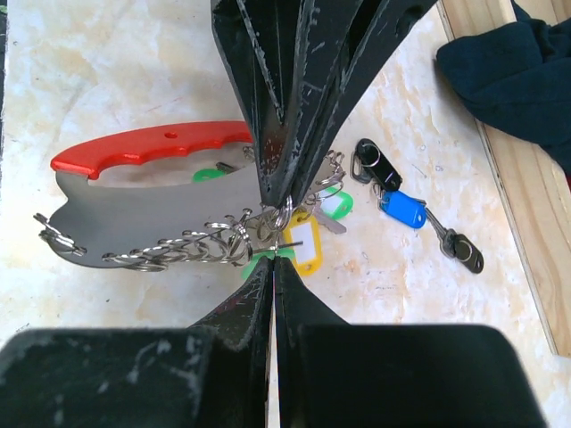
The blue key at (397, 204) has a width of 2.2 centimeters.
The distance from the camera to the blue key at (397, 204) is 27.6 centimeters.
